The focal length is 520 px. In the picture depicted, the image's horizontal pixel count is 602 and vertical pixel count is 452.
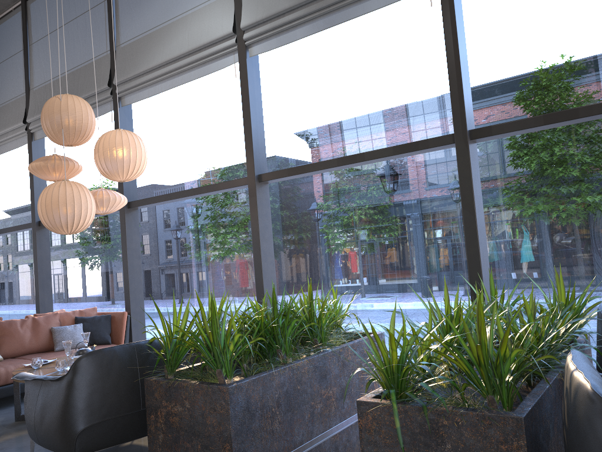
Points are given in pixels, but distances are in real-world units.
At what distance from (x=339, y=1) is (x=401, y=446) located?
3.72m

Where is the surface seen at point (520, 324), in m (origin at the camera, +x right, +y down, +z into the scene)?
(1.15, 0.52, 2.74)

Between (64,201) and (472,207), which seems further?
(64,201)

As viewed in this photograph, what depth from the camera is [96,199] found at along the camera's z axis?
4.87 m

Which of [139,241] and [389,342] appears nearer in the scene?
[389,342]

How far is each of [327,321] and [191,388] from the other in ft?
3.97

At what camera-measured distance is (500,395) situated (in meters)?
2.07

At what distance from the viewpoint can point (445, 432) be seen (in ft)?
6.78

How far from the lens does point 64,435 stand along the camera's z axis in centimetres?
301

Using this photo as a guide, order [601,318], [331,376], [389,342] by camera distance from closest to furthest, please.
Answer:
[389,342] < [601,318] < [331,376]

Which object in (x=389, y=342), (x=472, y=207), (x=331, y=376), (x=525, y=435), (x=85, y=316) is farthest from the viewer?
(x=85, y=316)

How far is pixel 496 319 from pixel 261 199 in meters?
3.14

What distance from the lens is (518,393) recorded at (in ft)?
7.44

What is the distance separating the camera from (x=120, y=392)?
10.4 ft

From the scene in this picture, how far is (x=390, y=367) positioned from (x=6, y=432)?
11.4 feet

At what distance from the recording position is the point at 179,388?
2.97m

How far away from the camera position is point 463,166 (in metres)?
3.86

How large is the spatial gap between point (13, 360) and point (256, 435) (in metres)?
3.58

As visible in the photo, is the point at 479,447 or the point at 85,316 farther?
the point at 85,316

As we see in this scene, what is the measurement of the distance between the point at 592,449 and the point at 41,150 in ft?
25.8

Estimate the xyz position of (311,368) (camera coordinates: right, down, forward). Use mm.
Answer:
(70, 918, 3372)

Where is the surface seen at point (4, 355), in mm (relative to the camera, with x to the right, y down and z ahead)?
(-3093, 1346, 5437)

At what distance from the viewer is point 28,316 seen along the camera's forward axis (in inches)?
240
